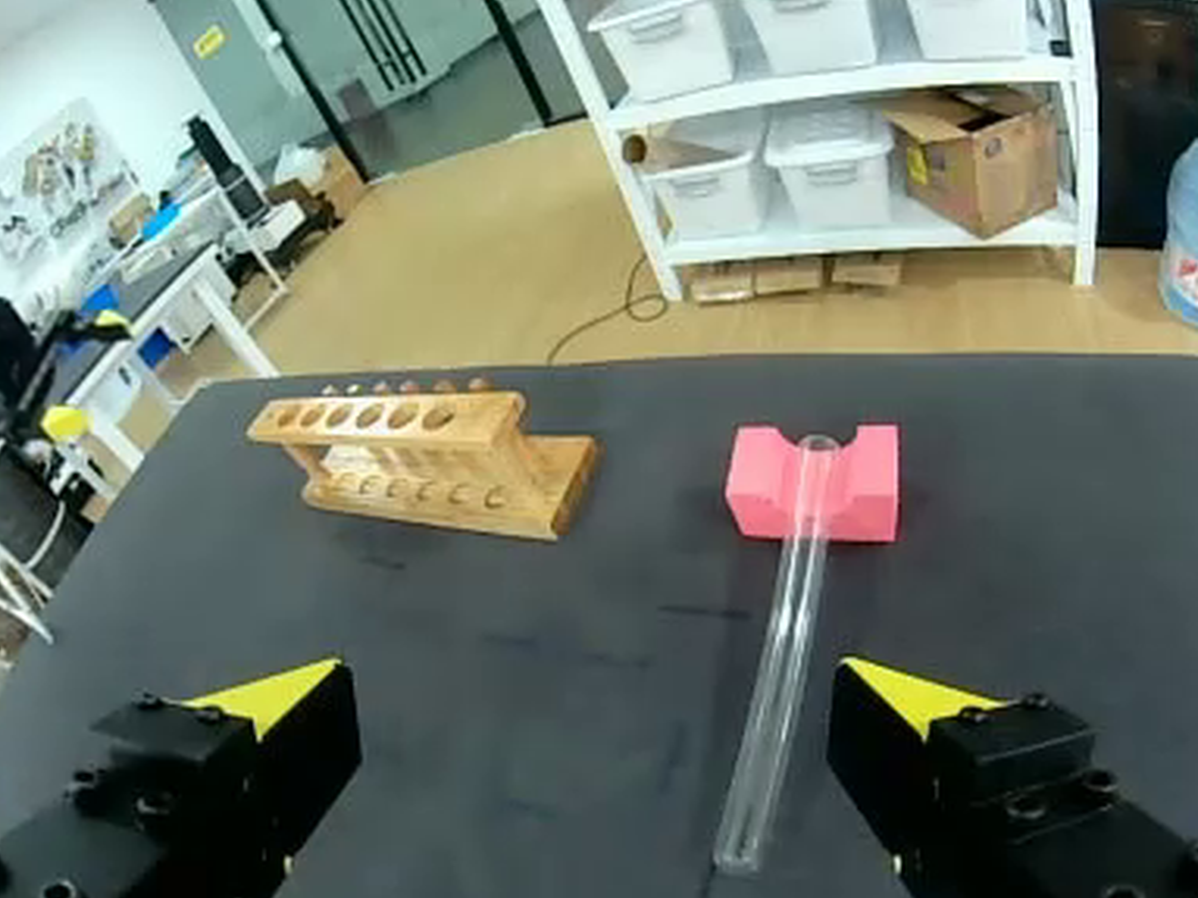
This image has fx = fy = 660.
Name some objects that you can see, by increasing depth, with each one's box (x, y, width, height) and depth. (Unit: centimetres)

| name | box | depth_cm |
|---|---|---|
| clear glass test tube | [713, 435, 125, 441] | 23.2 |
| pink foam block | [726, 426, 172, 115] | 28.0 |
| wooden test tube rack | [247, 382, 354, 159] | 43.7 |
| white metal shelf | [607, 13, 469, 118] | 111.9 |
| brown cardboard box | [879, 88, 178, 150] | 117.2 |
| white plastic storage bin | [766, 103, 125, 125] | 135.0 |
| white metal shelf | [663, 185, 416, 81] | 140.3 |
| white plastic storage bin | [641, 113, 128, 125] | 154.7 |

